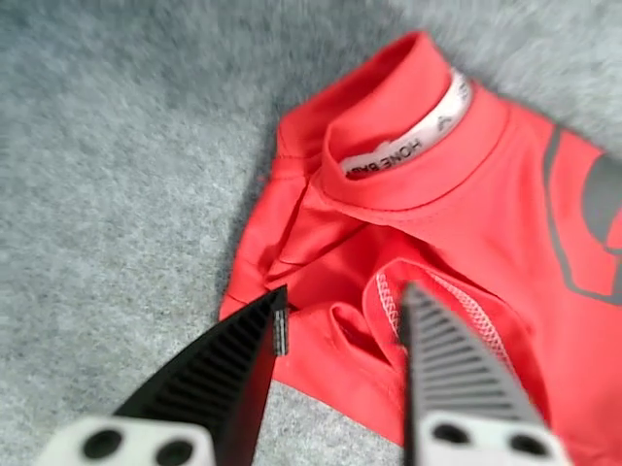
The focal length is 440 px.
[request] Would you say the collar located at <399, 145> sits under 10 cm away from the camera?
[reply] no
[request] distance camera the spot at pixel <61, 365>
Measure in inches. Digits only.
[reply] 7.7
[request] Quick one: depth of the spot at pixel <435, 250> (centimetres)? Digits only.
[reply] 15.2
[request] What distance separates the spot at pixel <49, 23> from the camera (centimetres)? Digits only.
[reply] 15.6
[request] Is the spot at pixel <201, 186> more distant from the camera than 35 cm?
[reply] no
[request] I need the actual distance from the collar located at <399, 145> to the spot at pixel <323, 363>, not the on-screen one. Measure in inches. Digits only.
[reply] 3.6
